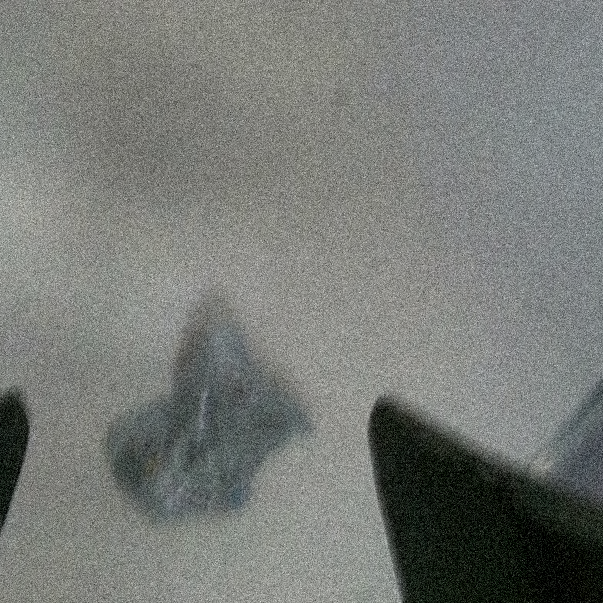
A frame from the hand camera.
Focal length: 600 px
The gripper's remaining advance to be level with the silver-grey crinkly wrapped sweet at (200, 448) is 47 mm.
